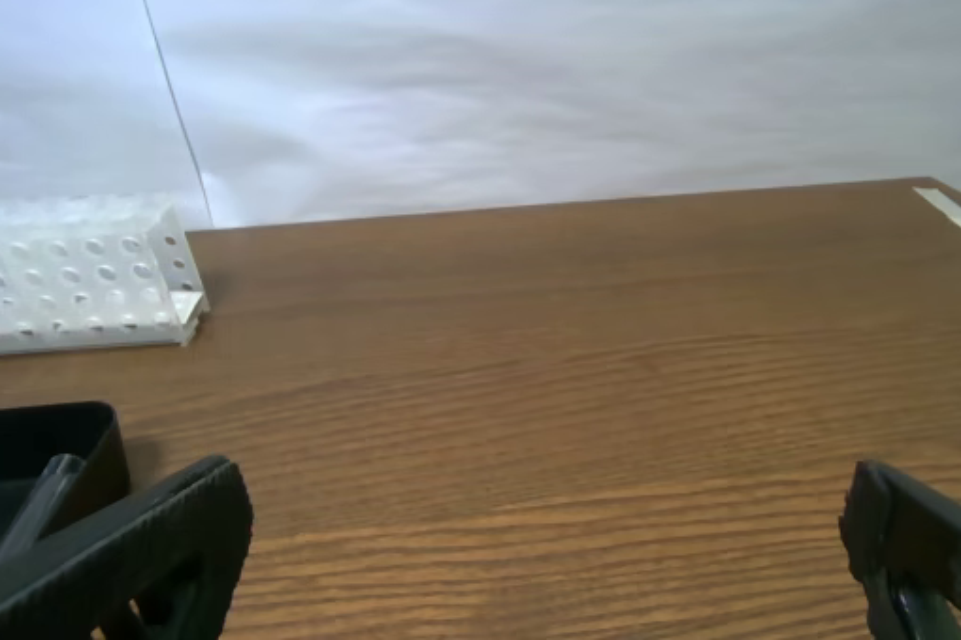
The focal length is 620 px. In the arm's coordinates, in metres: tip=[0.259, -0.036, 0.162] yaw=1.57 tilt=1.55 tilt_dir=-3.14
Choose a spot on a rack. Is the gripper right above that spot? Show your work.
Rack: pixel (63, 275)
Where the gripper would land: below the picture
Offset right in the picture ≈ -0.328 m
Offset up in the picture ≈ 0.287 m
Picture right, in the arm's axes = (cos(yaw), sin(yaw)) = (cos(1.57), sin(1.57)) = (0.001, 1.000)
Picture up, in the arm's axes = (-sin(yaw), cos(yaw)) = (-1.000, 0.001)
Move = offset right · picture right + offset up · picture up = -0.328 · (0.001, 1.000) + 0.287 · (-1.000, 0.001) = (-0.287, -0.328) m
Target = tip + move = (0.259, -0.036) + (-0.287, -0.328) = (-0.028, -0.364) m
Length of the move = √((-0.287)² + (-0.328)²) = 0.436 m
Lined up (within 0.02 m)? 0.436 ≥ 0.02, so no
